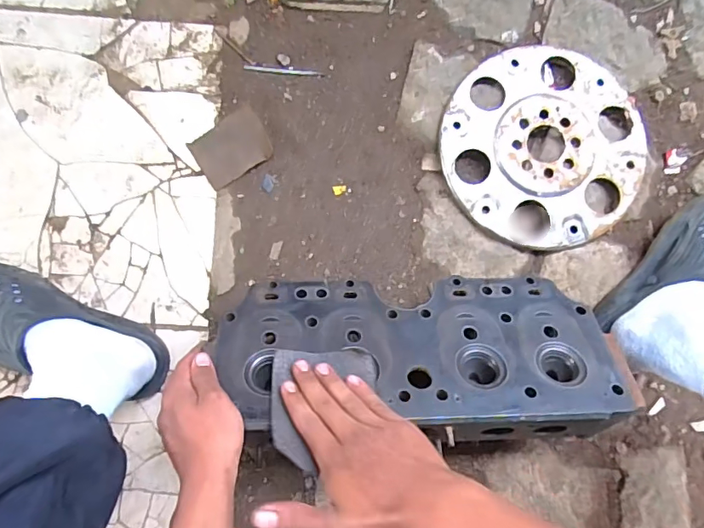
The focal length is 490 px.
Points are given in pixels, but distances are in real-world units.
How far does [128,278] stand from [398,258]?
0.352 metres

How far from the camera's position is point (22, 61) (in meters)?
0.633

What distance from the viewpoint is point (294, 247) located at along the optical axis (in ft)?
2.117

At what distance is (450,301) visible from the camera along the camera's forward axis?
558 mm

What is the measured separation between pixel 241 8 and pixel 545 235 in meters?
0.498

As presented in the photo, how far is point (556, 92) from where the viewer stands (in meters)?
0.648

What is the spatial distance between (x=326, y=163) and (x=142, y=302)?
300mm

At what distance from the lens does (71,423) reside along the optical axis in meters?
0.448

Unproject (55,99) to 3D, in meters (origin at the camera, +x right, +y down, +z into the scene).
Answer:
(-0.384, -0.213, 0.633)

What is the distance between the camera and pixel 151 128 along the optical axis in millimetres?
641

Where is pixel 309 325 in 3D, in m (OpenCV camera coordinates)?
(-0.046, 0.066, 0.527)

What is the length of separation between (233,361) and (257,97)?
1.172 ft

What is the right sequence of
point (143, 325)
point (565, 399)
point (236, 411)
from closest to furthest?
point (236, 411) < point (565, 399) < point (143, 325)

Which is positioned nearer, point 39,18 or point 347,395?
point 347,395

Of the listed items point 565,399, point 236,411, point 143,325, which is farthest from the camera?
point 143,325

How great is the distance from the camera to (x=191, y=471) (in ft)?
1.322

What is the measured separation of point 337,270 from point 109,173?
1.052 feet

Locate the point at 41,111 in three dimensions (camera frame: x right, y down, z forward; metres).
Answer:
(-0.402, -0.197, 0.631)

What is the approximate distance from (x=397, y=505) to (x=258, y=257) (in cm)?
37.9

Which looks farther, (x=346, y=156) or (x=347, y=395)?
(x=346, y=156)

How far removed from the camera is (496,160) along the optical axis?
0.640 metres

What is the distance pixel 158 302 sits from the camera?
634 mm
